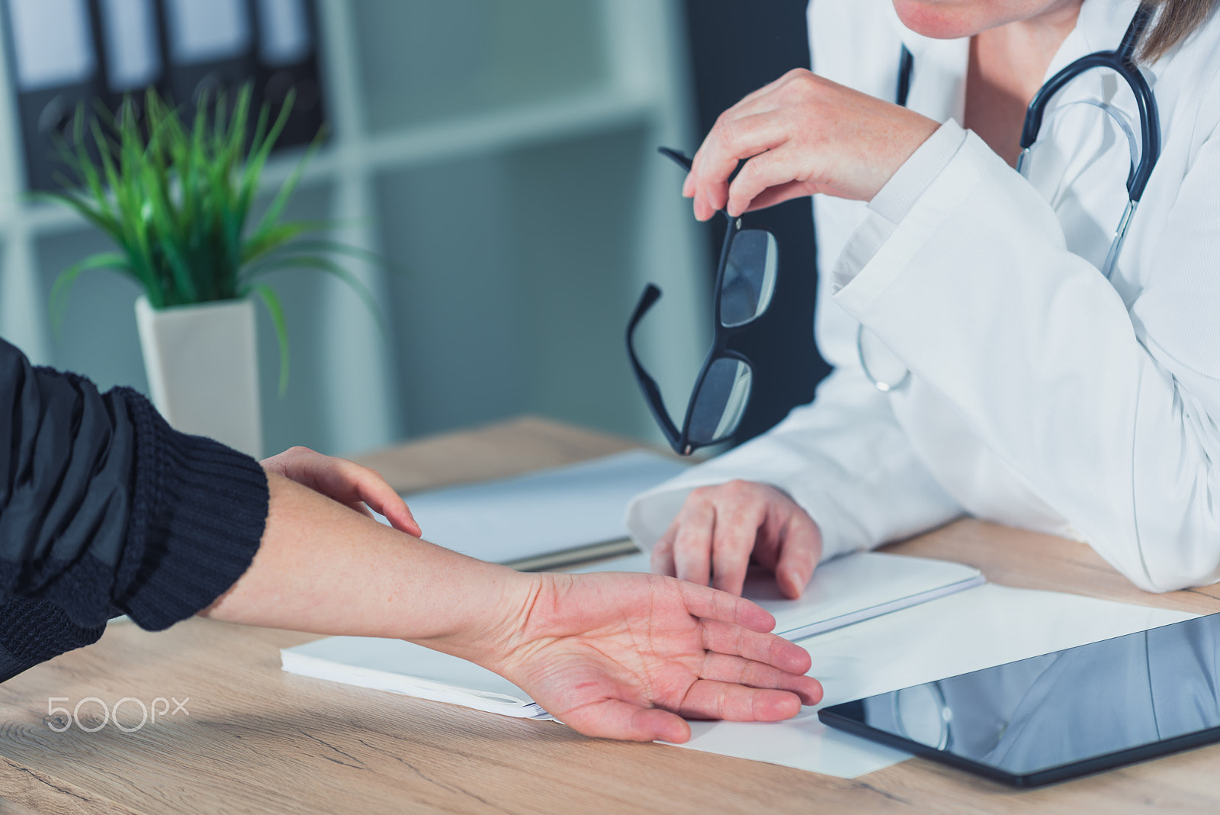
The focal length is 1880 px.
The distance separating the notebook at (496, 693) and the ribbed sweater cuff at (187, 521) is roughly 7.2 inches.
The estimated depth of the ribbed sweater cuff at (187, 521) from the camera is 34.6 inches.
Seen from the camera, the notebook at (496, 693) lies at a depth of 37.4 inches.
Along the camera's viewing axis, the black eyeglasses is 44.1 inches out.
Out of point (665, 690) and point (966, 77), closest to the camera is point (665, 690).
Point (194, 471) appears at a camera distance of 35.0 inches.
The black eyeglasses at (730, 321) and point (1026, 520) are 9.1 inches apart.
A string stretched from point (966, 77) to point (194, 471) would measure 23.5 inches.
